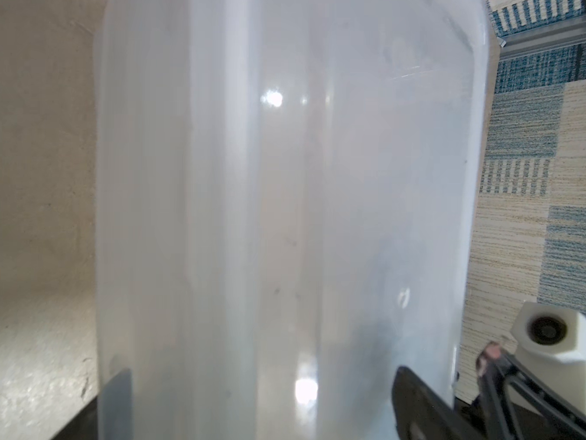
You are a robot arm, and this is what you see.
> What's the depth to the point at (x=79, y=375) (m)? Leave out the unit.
0.117
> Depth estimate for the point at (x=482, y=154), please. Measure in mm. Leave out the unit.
664
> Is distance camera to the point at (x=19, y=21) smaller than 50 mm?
no
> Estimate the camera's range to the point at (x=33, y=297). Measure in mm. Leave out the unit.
104
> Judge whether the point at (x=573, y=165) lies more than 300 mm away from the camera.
yes
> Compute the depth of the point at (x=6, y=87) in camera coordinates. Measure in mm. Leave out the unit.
93
